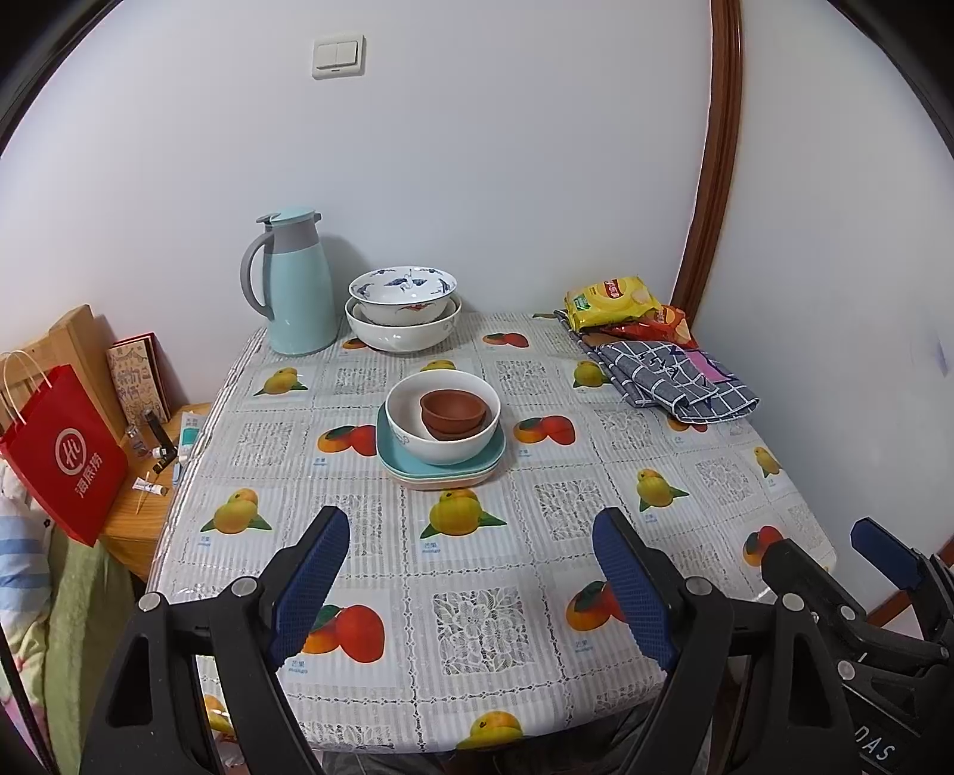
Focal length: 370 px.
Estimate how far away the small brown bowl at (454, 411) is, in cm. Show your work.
True size ≈ 6.9 cm
Edge pixels: (421, 415), (487, 415)
Apparent size = 487 - 421 = 66 px
Distance = focal length × true size / apparent size = 370 × 6.9 / 66 = 38.7 cm
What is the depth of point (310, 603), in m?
0.083
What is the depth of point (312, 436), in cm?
43.7
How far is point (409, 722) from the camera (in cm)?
21.0
